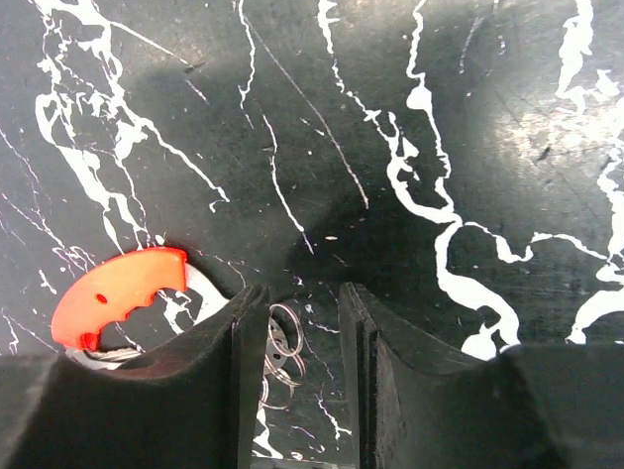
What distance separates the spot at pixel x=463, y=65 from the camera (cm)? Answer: ~10.9 centimeters
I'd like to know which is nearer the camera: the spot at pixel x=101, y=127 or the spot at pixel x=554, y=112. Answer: the spot at pixel x=554, y=112
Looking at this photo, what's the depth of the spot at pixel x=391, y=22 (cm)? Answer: ~11.0 centimeters
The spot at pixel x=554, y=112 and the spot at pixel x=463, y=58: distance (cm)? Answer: ~2.9 centimeters
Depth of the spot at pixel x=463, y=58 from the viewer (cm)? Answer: ~10.9 centimeters
